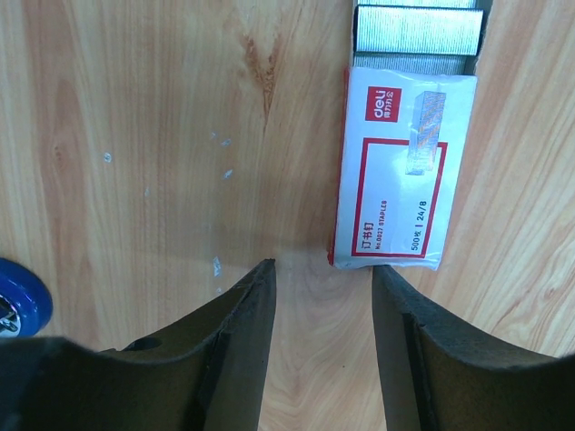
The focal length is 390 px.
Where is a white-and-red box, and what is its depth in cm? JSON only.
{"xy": [409, 109], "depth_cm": 11.8}
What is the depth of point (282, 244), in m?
0.148
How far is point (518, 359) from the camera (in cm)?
6.4
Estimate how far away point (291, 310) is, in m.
0.161
